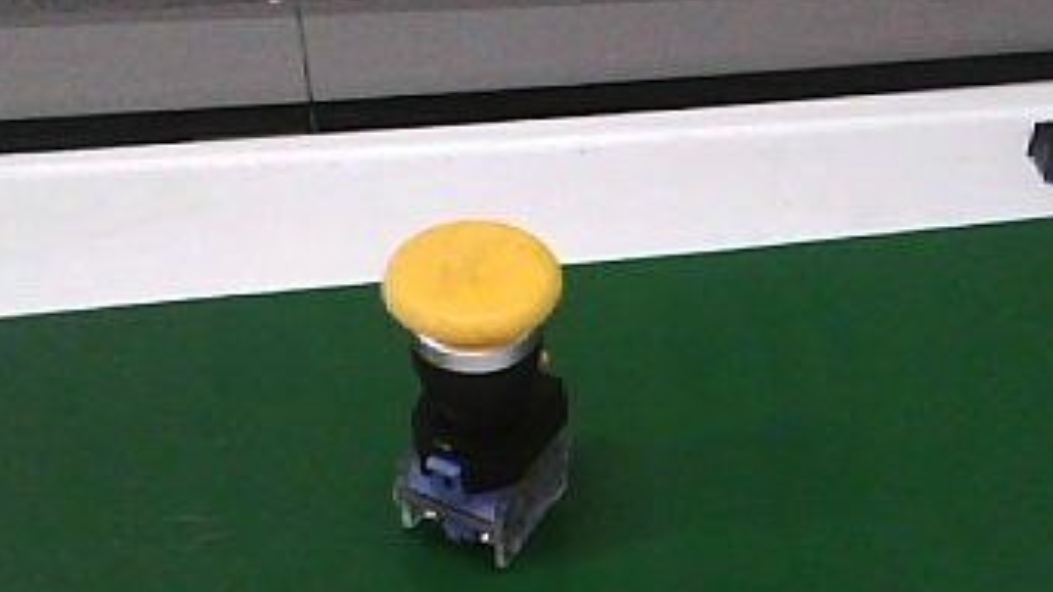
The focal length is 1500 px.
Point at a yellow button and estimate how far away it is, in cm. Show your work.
Position in the image: (474, 283)
Edges: (385, 285), (560, 285)
Apparent size = 560 - 385 = 175 px
Real size ~ 3.6 cm
Distance from the camera = focal length * real size / apparent size = 1500 * 3.6 / 175 = 30.9 cm
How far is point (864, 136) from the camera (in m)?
0.605
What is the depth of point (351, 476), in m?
0.377
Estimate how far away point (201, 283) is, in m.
0.527
